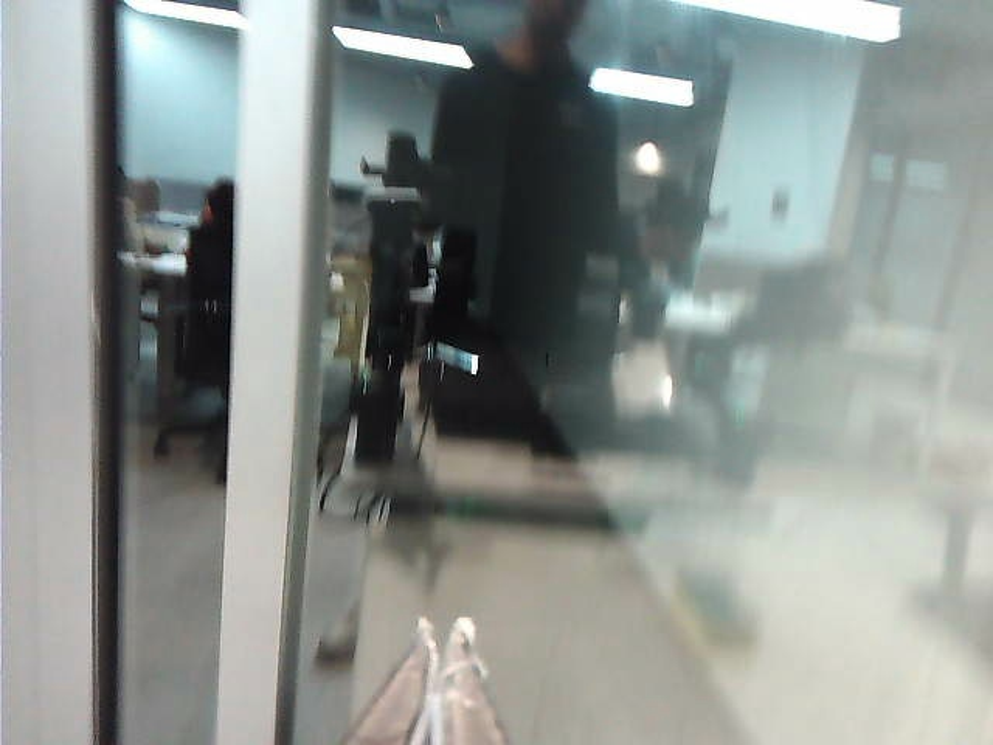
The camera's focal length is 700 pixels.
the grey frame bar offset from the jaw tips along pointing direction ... 282 millimeters
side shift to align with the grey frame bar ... 128 millimeters to the left
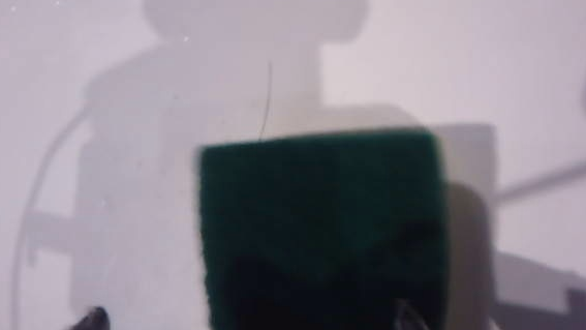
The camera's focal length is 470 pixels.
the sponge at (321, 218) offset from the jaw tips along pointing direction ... 36 millimeters
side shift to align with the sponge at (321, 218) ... 15 millimeters to the right
